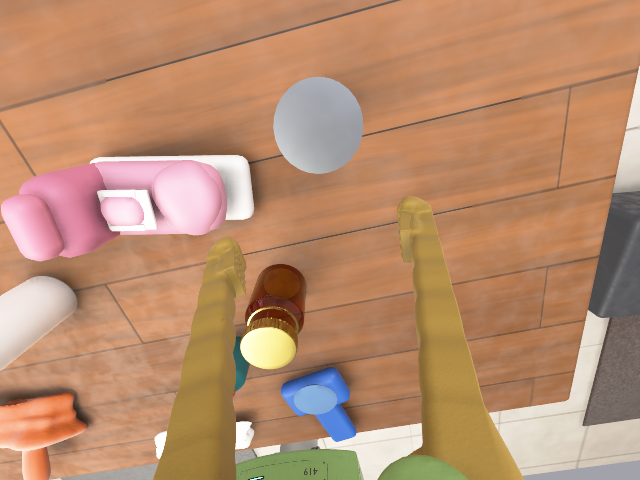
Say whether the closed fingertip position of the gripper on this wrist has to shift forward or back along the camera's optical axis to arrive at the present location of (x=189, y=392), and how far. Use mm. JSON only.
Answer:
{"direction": "back", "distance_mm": 99}

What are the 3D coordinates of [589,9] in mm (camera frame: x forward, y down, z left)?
(334, -277, -324)

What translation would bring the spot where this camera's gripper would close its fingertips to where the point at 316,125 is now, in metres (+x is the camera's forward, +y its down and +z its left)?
(0.060, -0.093, 0.002)

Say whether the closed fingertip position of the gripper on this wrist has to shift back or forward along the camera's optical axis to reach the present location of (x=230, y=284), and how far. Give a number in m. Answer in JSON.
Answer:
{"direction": "back", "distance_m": 0.035}

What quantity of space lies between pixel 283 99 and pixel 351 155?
0.072 metres

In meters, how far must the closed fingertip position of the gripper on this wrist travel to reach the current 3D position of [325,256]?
0.295

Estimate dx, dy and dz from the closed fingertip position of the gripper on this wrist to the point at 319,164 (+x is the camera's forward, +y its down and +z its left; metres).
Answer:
(0.073, -0.064, -0.001)

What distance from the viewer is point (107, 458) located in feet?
2.271

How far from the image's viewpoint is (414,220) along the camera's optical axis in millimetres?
139

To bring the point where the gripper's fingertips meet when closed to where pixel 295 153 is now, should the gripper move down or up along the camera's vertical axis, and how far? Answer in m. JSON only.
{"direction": "up", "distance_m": 0.072}

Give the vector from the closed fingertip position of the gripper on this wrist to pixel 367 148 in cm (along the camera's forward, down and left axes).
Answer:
(22.3, -12.8, -6.9)

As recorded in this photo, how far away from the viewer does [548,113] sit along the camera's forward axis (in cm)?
38.0

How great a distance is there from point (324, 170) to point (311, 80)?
7.1cm

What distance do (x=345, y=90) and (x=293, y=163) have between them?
0.072 metres

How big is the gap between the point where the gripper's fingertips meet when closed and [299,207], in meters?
0.264

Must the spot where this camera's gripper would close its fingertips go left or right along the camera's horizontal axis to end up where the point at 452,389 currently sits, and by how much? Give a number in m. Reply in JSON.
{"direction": "right", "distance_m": 0.029}

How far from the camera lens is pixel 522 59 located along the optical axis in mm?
354

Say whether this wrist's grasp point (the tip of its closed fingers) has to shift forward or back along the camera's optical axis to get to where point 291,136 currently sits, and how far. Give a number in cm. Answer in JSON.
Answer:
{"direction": "forward", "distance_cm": 6.3}

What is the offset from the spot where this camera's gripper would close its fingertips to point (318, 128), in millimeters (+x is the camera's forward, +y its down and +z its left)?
(61, -91, 0)

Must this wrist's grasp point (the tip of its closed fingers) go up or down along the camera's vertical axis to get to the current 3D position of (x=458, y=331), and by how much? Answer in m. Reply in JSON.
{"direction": "down", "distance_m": 0.027}
